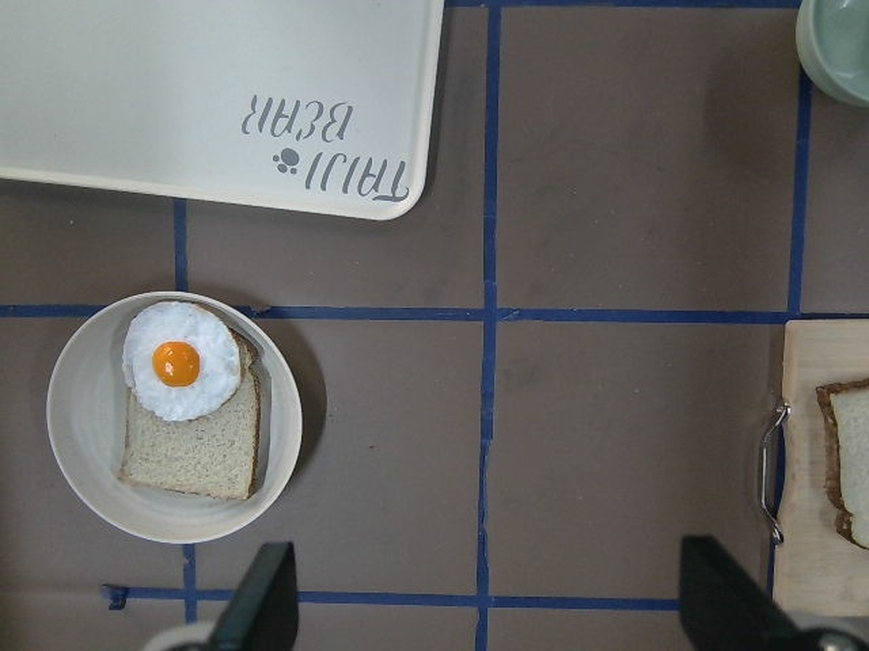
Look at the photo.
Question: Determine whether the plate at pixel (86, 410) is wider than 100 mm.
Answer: yes

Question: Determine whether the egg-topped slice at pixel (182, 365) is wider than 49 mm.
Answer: yes

